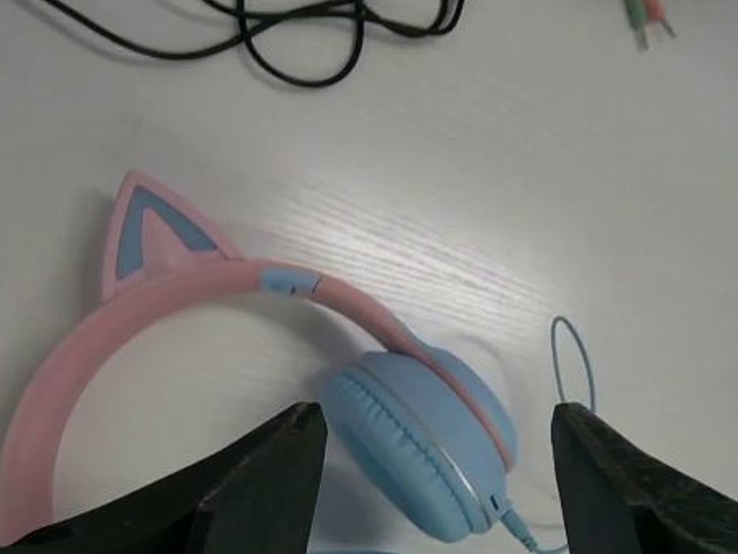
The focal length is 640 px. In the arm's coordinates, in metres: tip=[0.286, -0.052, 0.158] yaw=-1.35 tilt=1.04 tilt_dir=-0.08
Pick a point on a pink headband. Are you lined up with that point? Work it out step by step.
Pink headband: at (169, 261)
Spot straight below the gripper: (293, 405)
Gap right in the picture: about -0.053 m
Gap up in the picture: about 0.055 m
Picture right, in the arm's axes = (cos(yaw), sin(yaw)) = (cos(-1.35), sin(-1.35)) = (0.219, -0.976)
Picture up, in the arm's axes = (-sin(yaw), cos(yaw)) = (0.976, 0.219)
Move = gap right * picture right + gap up * picture up = -0.053 * (0.219, -0.976) + 0.055 * (0.976, 0.219) = (0.042, 0.064) m
New position = tip + move = (0.286, -0.052) + (0.042, 0.064) = (0.328, 0.012) m
Length of the move = sqrt(0.042^2 + 0.064^2) = 0.077 m
Lined up (within 0.02 m)? 0.077 >= 0.02, so no
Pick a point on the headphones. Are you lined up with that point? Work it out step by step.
Headphones: at (420, 423)
Spot straight below the gripper: (293, 405)
Gap right in the picture: about 0.031 m
Gap up in the picture: about -0.006 m
Picture right, in the arm's axes = (cos(yaw), sin(yaw)) = (cos(-1.35), sin(-1.35)) = (0.219, -0.976)
Picture up, in the arm's axes = (-sin(yaw), cos(yaw)) = (0.976, 0.219)
Move = gap right * picture right + gap up * picture up = 0.031 * (0.219, -0.976) + (-0.006) * (0.976, 0.219) = (0.001, -0.032) m
New position = tip + move = (0.286, -0.052) + (0.001, -0.032) = (0.287, -0.084) m
Length of the move = sqrt(0.001^2 + (-0.032)^2) = 0.032 m
Lined up (within 0.02 m)? 0.032 >= 0.02, so no
